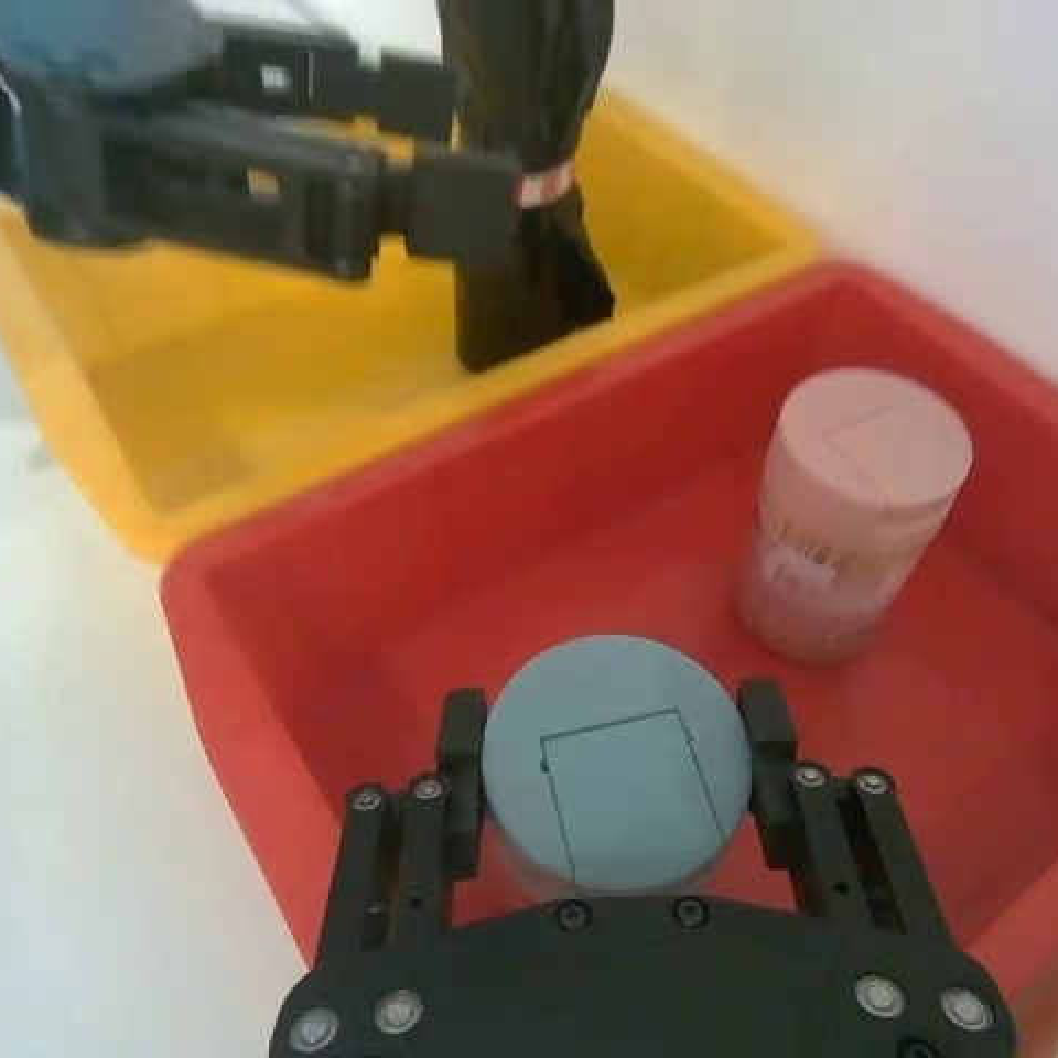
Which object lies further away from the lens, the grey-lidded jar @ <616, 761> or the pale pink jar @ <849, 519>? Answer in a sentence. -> Comparing the grey-lidded jar @ <616, 761> with the pale pink jar @ <849, 519>, the object at greater depth is the pale pink jar.
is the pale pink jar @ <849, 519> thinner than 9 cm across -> Yes
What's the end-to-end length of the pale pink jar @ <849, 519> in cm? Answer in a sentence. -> Along its longest axis, the pale pink jar @ <849, 519> measures 8.8 cm.
